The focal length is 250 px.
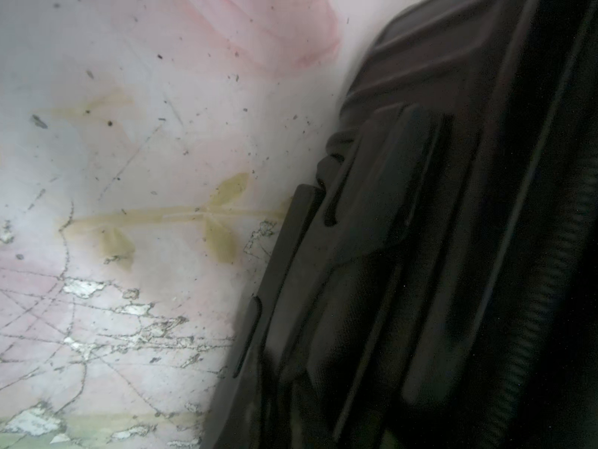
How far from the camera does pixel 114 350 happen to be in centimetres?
11.7

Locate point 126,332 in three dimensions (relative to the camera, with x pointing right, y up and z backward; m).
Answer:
(-0.086, -0.050, -0.119)

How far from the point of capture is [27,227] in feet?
0.294

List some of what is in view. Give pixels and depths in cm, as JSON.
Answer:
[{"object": "counter", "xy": [74, 136], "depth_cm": 9.2}]

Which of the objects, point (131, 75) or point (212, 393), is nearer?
point (131, 75)

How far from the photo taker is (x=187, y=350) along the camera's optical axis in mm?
139

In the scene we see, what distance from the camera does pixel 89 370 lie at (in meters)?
0.113

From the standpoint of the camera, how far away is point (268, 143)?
0.461ft

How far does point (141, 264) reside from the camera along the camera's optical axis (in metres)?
0.116

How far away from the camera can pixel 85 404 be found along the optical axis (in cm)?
11.5

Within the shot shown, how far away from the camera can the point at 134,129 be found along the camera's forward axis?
4.06 inches

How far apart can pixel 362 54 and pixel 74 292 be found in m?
0.200

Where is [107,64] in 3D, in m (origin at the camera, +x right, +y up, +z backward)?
(-0.077, 0.061, -0.093)

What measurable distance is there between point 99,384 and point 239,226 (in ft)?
0.330

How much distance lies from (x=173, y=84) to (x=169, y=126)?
0.057 ft

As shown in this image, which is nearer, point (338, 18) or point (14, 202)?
point (14, 202)

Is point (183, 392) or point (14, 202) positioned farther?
point (183, 392)

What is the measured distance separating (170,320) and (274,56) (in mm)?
143
